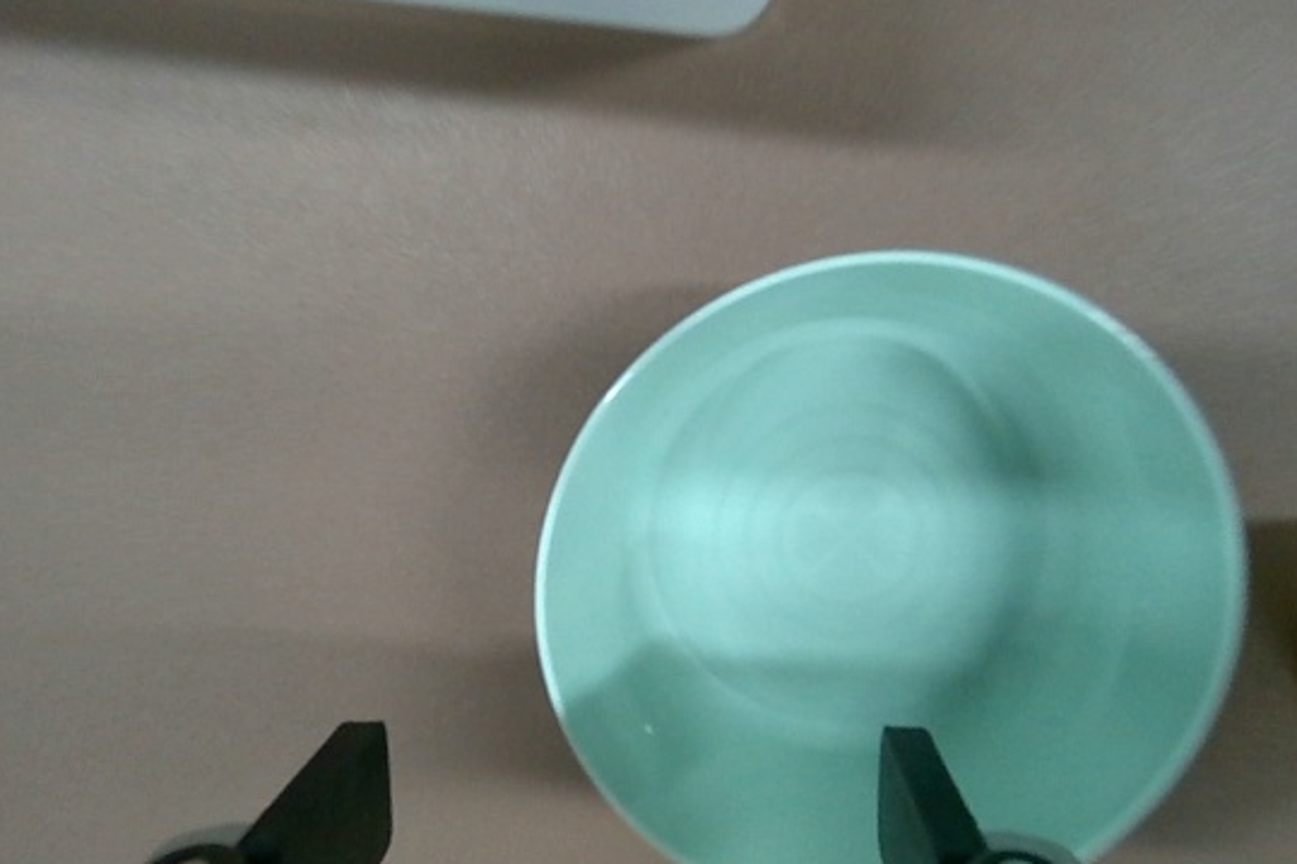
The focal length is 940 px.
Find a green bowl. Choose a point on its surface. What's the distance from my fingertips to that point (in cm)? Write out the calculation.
Where the fingertips would meet: at (632, 791), depth ≈ 16.4 cm
Green bowl: at (889, 573), depth ≈ 20.3 cm
Forward = object depth - fingertip depth = 20.3 - 16.4 = 3.9 cm
Right of the fingertips ≈ 5.3 cm
Down from the fingertips ≈ -3.3 cm
Distance = sqrt(forward^2 + right^2 + down^2) = sqrt(3.9^2 + 5.3^2 + (-3.3)^2) = 7.4 cm
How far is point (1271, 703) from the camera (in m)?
0.210
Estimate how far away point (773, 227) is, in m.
0.191
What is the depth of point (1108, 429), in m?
0.176
